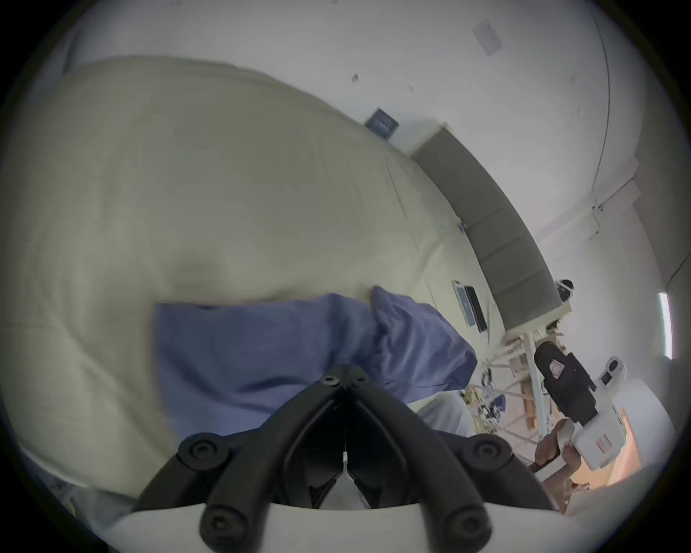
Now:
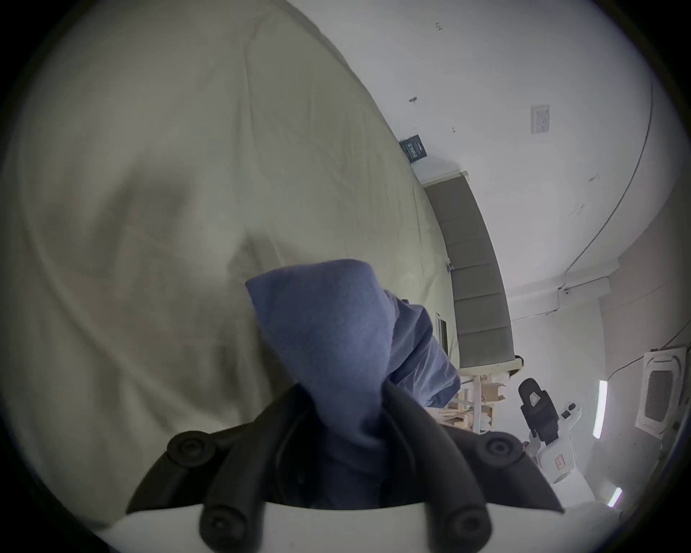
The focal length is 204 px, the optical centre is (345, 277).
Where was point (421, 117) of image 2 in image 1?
[374, 90]
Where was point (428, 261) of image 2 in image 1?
[426, 230]
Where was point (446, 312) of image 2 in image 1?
[469, 276]
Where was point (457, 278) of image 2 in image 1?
[474, 235]
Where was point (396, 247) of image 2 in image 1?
[360, 233]
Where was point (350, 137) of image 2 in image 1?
[275, 151]
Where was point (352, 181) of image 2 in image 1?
[277, 194]
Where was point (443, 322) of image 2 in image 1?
[468, 288]
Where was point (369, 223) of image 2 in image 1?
[307, 225]
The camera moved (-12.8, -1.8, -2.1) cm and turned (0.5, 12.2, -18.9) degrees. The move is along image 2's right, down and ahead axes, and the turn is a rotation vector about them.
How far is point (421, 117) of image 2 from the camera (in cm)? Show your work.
In image 1: (374, 90)
Lens distortion: too large to triangulate
Depth by eye ≈ 83.8 cm
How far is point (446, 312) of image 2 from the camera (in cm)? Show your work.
In image 1: (469, 276)
Lens distortion: too large to triangulate
Depth by eye ≈ 78.5 cm
